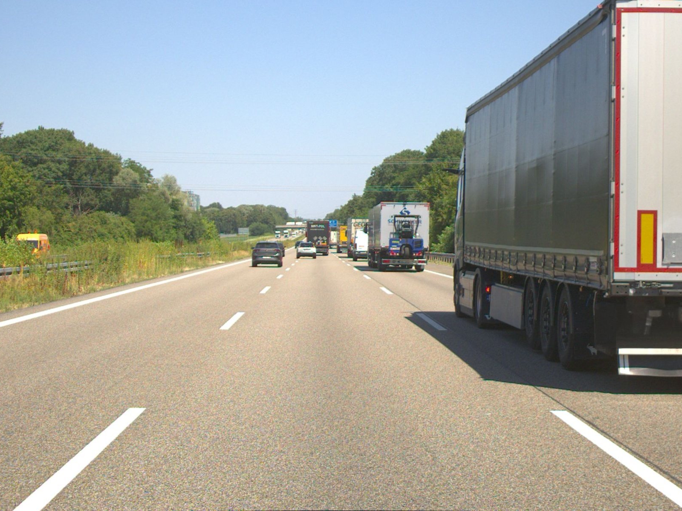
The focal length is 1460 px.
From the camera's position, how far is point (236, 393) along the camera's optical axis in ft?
48.7

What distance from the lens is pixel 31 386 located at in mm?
15484

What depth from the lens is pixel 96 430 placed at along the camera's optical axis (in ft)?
39.4

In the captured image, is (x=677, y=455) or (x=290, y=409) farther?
(x=290, y=409)

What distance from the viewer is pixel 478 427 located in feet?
40.4

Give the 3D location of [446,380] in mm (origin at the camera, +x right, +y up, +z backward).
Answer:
(1205, -1406, -16625)

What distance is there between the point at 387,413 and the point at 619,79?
4.38m

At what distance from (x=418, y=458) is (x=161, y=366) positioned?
7.85m

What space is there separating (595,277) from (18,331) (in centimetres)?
1188

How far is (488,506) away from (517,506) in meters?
0.17

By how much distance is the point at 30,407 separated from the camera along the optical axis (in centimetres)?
1365

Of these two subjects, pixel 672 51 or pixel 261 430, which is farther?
pixel 672 51

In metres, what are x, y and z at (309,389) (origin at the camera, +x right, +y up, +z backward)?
(-0.33, -1.40, -15.37)

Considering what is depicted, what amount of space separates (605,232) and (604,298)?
255 cm

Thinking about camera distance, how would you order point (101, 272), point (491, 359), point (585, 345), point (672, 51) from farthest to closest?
point (101, 272)
point (491, 359)
point (585, 345)
point (672, 51)

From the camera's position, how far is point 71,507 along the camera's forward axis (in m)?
8.39

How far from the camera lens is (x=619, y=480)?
9.63m

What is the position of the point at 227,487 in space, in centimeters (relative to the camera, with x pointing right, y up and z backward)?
(-72, -146, -924)

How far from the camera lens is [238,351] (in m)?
20.7

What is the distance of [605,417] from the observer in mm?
13170

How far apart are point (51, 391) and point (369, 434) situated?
177 inches

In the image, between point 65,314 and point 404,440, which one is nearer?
point 404,440

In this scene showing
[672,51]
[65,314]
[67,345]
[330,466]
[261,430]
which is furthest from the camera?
[65,314]
